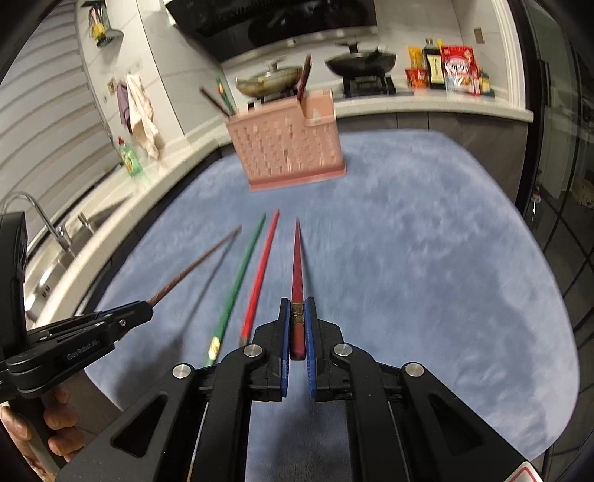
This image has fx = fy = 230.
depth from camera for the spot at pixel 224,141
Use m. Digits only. 0.795
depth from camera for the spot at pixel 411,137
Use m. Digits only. 0.463
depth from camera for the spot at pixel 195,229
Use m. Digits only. 0.377
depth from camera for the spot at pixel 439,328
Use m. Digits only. 0.161
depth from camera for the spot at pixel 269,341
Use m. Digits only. 0.084
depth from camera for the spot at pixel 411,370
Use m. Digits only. 0.060
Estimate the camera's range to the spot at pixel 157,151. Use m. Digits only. 0.837
